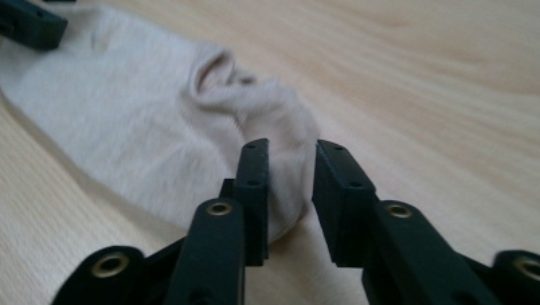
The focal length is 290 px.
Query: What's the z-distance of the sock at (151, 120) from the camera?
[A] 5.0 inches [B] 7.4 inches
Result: [A] 5.0 inches
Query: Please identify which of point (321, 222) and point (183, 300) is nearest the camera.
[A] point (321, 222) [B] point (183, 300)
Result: [B] point (183, 300)
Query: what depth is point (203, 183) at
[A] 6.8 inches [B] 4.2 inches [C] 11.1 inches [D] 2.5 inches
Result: [B] 4.2 inches
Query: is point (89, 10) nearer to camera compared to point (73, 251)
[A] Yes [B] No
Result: [B] No
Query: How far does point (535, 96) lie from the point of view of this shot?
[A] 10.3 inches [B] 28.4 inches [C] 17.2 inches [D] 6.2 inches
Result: [D] 6.2 inches
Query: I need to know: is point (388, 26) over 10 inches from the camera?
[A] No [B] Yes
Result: [A] No
